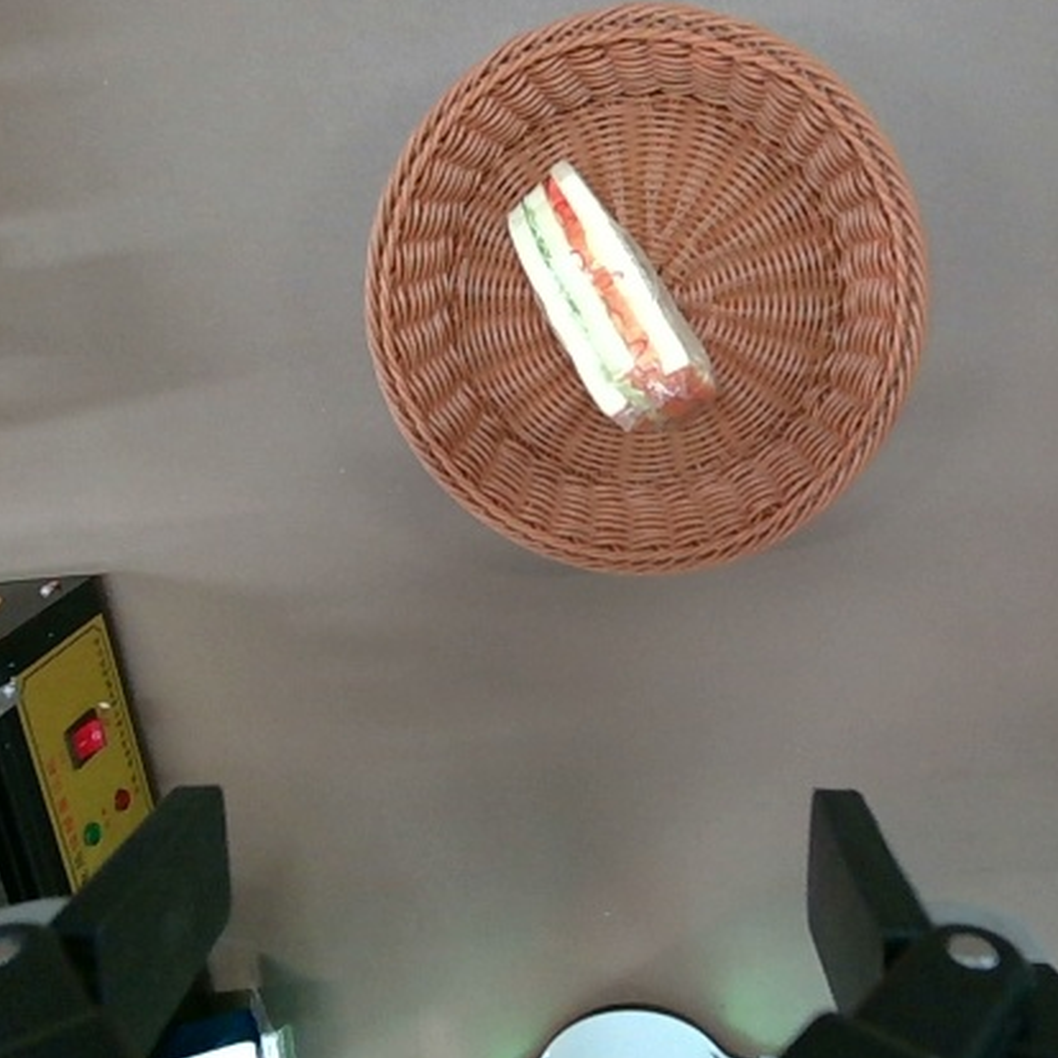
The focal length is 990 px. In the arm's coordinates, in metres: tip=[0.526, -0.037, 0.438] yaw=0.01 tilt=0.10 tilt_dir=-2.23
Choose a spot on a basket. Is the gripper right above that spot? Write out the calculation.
Basket: at (750, 172)
Spot straight below the gripper: (621, 395)
Error right in the picture: about 0.070 m
Error up in the picture: about 0.123 m
Picture right, in the arm's axes = (cos(yaw), sin(yaw)) = (cos(0.01), sin(0.01)) = (1.000, 0.010)
Picture up, in the arm's axes = (-sin(yaw), cos(yaw)) = (-0.010, 1.000)
Move = error right * picture right + error up * picture up = 0.070 * (1.000, 0.010) + 0.123 * (-0.010, 1.000) = (0.069, 0.124) m
Target = tip + move = (0.526, -0.037) + (0.069, 0.124) = (0.595, 0.087) m
Length of the move = sqrt(0.069^2 + 0.124^2) = 0.142 m
Lined up (within 0.02 m)? 0.142 >= 0.02, so no
